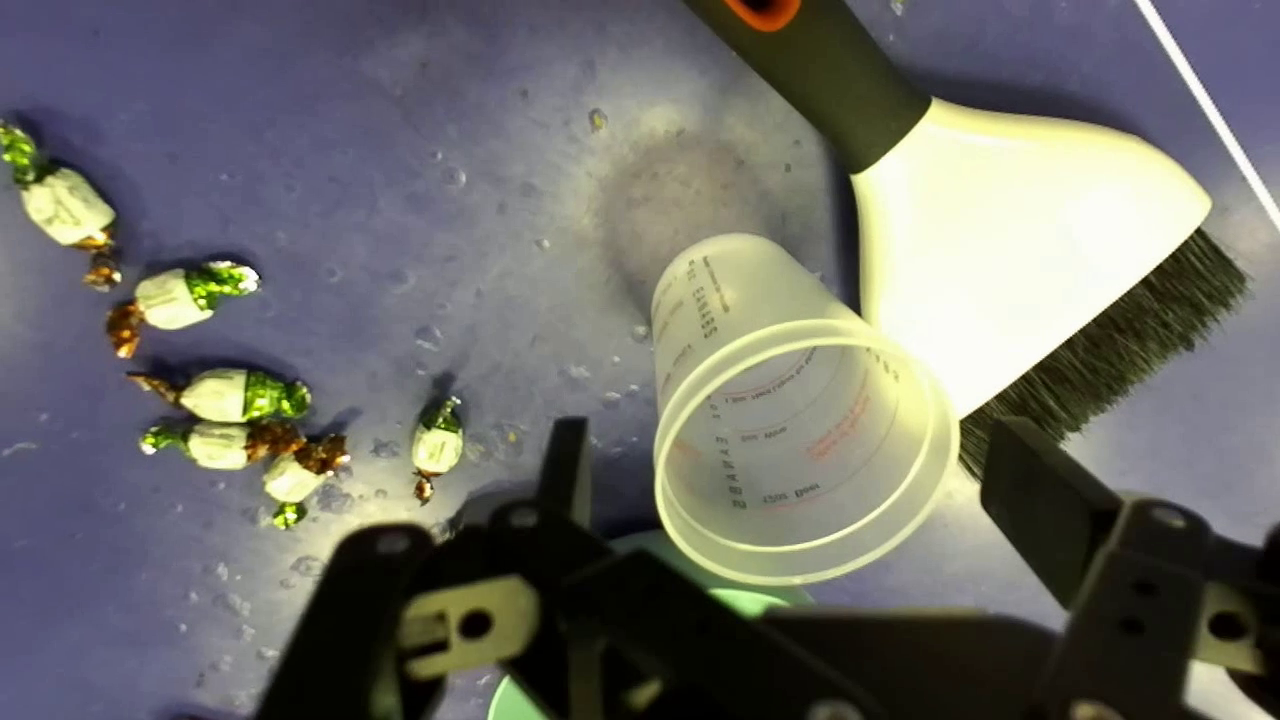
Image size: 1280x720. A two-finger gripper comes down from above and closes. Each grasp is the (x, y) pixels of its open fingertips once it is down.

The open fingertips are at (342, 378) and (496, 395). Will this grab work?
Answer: No

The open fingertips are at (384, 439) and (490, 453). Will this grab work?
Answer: Yes

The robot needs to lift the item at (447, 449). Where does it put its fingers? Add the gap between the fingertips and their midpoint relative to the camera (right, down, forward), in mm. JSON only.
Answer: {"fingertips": [[390, 440], [486, 447]], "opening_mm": 41, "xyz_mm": [-91, 36, 324]}

